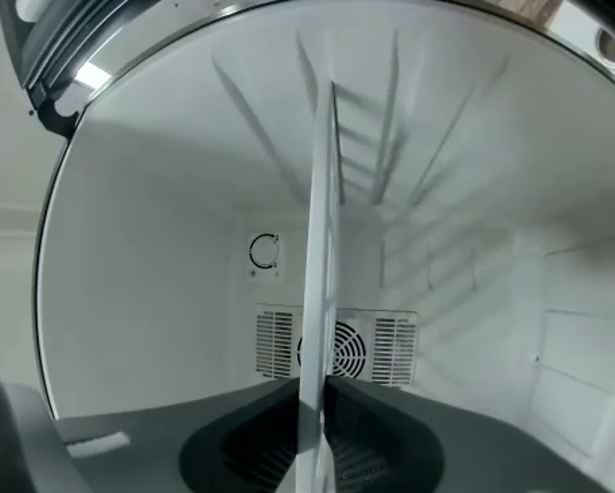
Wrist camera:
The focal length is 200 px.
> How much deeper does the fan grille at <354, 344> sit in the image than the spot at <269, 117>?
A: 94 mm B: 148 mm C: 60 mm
A: 94 mm
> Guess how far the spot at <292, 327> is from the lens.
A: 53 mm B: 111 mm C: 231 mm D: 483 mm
C: 231 mm
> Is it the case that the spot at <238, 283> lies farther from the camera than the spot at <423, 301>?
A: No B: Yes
B: Yes
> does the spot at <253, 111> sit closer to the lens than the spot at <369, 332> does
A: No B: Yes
B: Yes
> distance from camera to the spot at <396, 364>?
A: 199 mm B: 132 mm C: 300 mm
A: 199 mm
